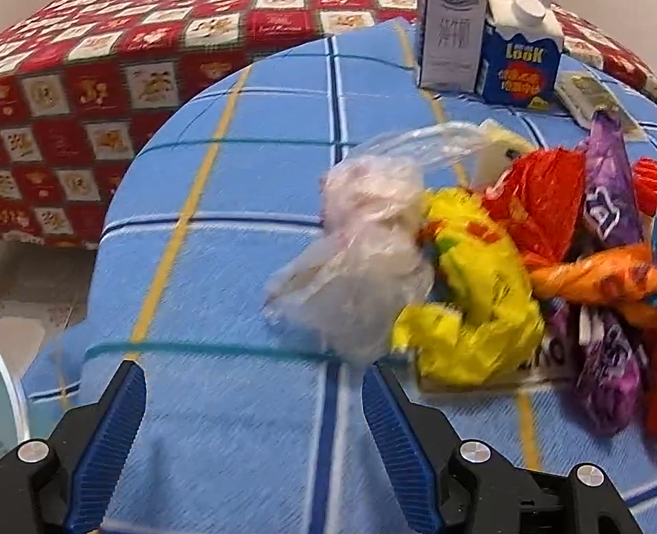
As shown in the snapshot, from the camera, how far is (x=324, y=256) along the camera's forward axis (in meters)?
0.152

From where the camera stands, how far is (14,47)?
597mm

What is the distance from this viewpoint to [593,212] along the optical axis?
169 mm

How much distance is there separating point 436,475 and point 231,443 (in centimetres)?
8.1

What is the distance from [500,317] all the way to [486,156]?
0.112 meters

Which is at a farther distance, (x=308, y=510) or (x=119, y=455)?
(x=308, y=510)

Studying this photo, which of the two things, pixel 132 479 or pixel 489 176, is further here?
pixel 489 176

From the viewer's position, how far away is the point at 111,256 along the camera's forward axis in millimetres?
194

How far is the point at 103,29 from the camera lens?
567 mm

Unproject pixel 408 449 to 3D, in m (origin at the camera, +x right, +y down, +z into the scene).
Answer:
(0.018, 0.038, 0.084)

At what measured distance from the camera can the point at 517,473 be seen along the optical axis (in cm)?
7.1

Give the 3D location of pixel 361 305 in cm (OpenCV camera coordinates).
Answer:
(1.2, 1.3, 15.0)

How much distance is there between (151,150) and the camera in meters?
0.260

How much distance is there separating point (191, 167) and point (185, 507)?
192 millimetres

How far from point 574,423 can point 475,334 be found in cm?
6.6

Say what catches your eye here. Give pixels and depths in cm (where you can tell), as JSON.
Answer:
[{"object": "bed", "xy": [143, 50], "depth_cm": 51.0}, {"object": "yellow bag", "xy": [474, 292], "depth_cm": 15.1}, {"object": "blue checked tablecloth", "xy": [239, 236], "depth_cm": 20.4}, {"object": "clear plastic bag", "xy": [357, 257]}]

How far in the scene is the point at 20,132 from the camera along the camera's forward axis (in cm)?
58.3

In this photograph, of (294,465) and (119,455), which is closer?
(119,455)
